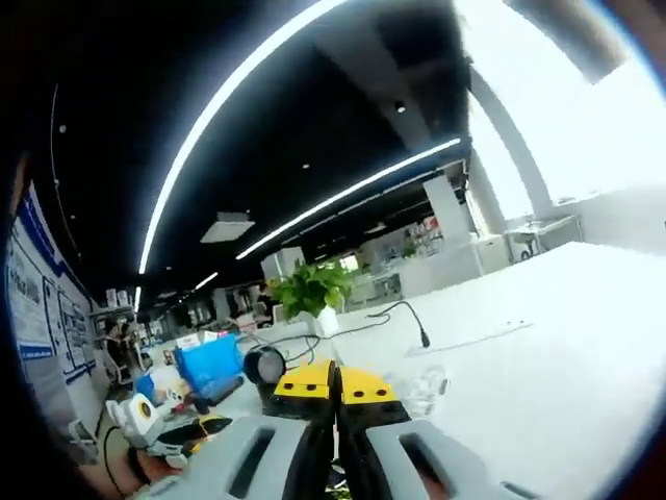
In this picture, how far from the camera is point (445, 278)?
I'd estimate 1.017 metres.
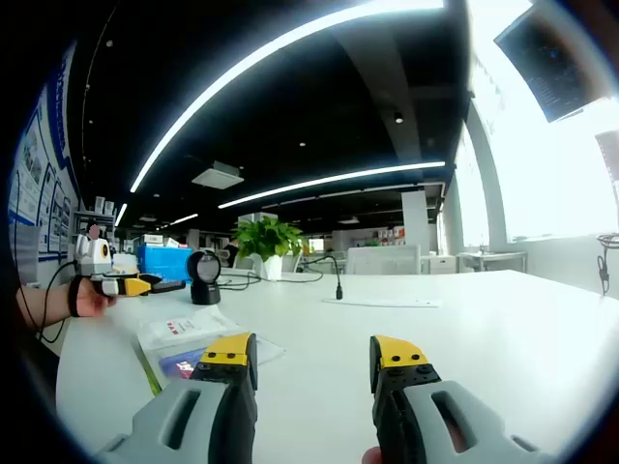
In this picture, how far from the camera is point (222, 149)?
I'd estimate 3.082 metres.
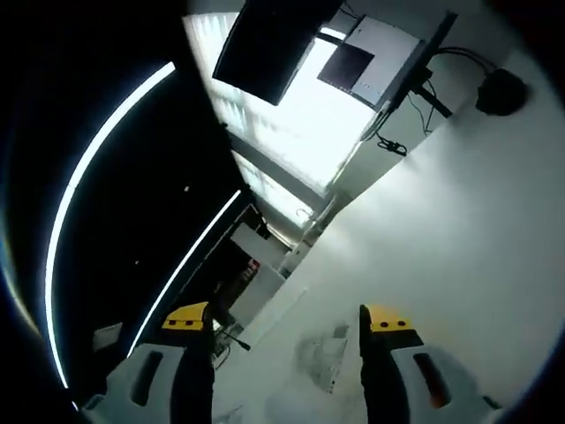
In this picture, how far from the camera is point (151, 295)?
I'd estimate 2.992 metres.
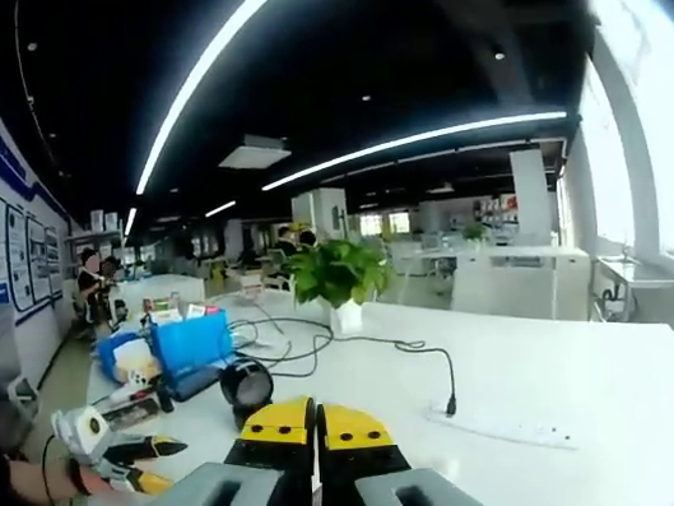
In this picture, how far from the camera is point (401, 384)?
I'd estimate 0.518 metres.
